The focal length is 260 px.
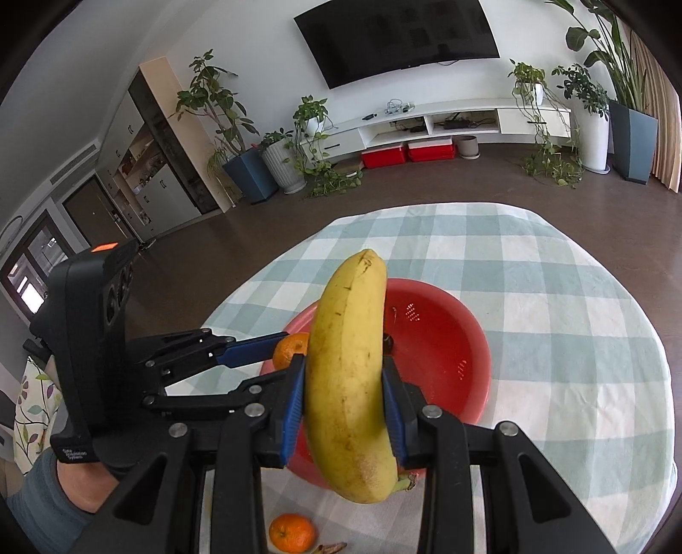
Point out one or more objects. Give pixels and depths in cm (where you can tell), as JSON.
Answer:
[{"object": "wall-mounted television", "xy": [396, 38]}, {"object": "banana", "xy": [348, 383], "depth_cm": 9.5}]

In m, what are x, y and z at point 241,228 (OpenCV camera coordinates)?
(-0.893, -0.606, 2.163)

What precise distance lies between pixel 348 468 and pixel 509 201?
144.6 cm

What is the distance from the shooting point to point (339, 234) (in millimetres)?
459

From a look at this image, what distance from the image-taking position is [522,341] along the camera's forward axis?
0.684 ft

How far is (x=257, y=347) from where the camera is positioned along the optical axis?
180 millimetres

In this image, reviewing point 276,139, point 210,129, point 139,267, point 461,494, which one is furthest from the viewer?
point 139,267

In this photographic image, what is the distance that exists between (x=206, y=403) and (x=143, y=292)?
3.199m

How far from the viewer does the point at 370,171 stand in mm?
1928

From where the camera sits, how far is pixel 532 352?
0.645ft

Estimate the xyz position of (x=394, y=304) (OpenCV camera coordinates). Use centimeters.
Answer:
(5.2, 0.9, 25.7)

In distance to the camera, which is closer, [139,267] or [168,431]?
[168,431]

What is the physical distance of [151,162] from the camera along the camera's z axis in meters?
2.721

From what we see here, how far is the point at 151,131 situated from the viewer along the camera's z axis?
6.741 ft

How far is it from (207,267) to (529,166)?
8.122ft

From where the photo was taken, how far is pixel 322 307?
0.127 metres

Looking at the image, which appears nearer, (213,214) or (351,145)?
(351,145)

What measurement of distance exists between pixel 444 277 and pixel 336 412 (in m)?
0.258
